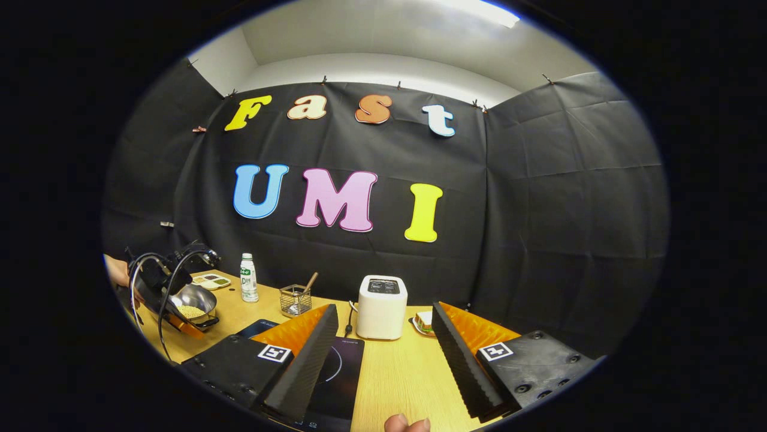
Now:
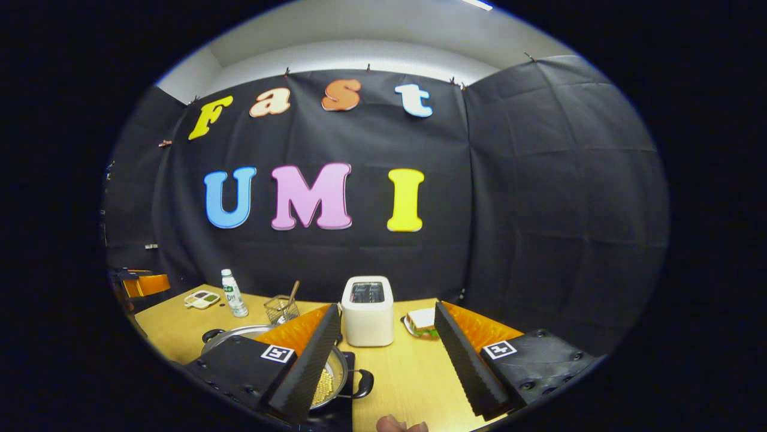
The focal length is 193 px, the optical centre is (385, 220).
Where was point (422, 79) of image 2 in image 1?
[447, 100]
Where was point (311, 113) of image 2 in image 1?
[345, 122]
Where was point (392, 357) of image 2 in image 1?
[399, 352]
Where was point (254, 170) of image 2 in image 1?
[286, 168]
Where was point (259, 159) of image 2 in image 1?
[291, 159]
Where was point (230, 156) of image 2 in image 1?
[265, 152]
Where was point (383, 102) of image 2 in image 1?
[410, 119]
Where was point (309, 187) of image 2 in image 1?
[337, 191]
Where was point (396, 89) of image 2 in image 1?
[424, 108]
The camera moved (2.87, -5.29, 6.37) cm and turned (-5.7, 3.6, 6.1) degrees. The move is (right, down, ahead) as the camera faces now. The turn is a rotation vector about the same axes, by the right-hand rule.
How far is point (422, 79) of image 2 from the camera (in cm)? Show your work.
In image 1: (447, 100)
Lens distortion: too large to triangulate
Depth ~ 89.5 cm
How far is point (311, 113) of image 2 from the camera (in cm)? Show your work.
In image 1: (345, 122)
Lens distortion: too large to triangulate
Depth ~ 76.6 cm
